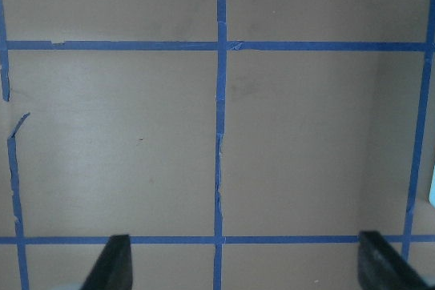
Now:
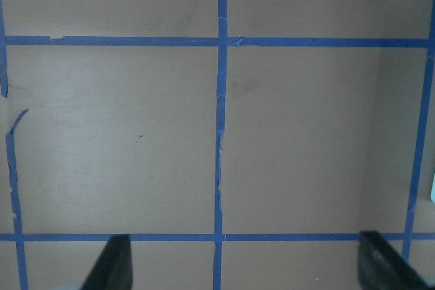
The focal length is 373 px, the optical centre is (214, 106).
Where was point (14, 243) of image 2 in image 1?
[15, 246]
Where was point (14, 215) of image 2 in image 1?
[16, 219]
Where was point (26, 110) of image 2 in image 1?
[28, 114]
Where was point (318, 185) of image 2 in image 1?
[317, 187]
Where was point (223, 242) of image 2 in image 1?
[223, 244]
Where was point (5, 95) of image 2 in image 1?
[6, 99]
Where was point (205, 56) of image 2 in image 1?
[205, 60]
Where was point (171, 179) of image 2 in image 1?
[171, 182]
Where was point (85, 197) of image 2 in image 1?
[86, 200]
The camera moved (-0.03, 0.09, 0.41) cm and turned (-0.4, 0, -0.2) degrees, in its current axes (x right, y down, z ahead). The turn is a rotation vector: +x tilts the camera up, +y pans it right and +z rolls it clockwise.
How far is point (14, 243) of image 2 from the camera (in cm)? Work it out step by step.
In image 1: (15, 246)
Lens distortion: small
Corrected for the turn = (15, 246) rotated by (0.4, 0, 0.2) degrees = (15, 242)
Shift in x = 15 − 14 = 1 px, too small to triangulate
Estimated depth ≈ 45.9 cm
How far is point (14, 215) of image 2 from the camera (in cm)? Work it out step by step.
In image 1: (16, 219)
Lens distortion: small
Corrected for the turn = (16, 219) rotated by (0.4, 0, 0.2) degrees = (16, 215)
Shift in x = 16 − 14 = 2 px, too small to triangulate
Estimated depth ≈ 45.2 cm
